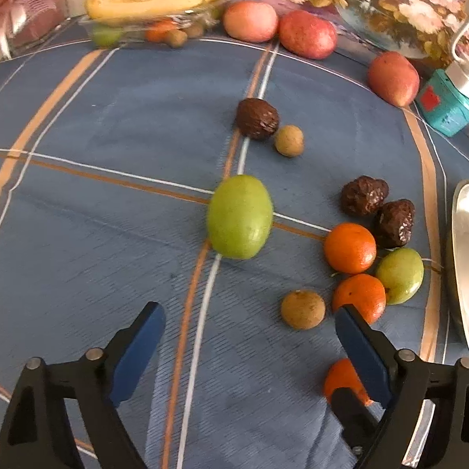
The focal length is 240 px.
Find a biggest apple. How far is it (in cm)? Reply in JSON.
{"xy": [305, 34], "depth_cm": 21.0}
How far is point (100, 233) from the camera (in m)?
0.142
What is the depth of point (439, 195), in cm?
21.0
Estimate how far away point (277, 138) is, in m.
0.174
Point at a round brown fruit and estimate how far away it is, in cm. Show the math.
Pixel: (303, 308)
Endpoints: (280, 309), (325, 309)
Apparent size = 325 - 280 = 45 px
Actual size: about 2.7 cm
Depth = focal length * actual size / apparent size = 240 * 2.7 / 45 = 14.4 cm
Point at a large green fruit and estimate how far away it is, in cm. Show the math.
Pixel: (240, 205)
Endpoints: (235, 258), (244, 174)
Apparent size = sqrt((244 - 235)^2 + (258 - 174)^2) = 84 px
Actual size: about 4.9 cm
Depth = focal length * actual size / apparent size = 240 * 4.9 / 84 = 14.0 cm
